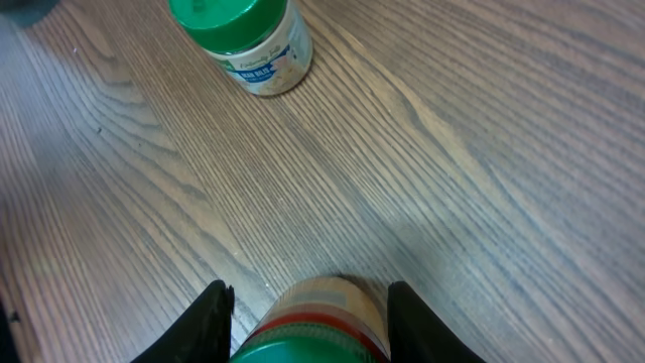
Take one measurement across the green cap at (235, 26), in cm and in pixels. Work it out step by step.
Real span ≈ 5.2 cm
Opposite edges: (182, 26), (275, 26)
Apparent span = 275 - 182 = 93 px
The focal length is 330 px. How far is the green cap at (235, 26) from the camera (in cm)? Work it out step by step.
Distance = focal length · real span / apparent span = 330 · 5.2 / 93 = 18.5 cm
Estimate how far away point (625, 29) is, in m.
0.199
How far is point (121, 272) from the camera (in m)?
0.258
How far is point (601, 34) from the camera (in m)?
0.202
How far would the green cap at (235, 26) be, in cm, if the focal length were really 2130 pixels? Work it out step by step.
Distance = focal length · real span / apparent span = 2130 · 5.2 / 93 = 119.1 cm
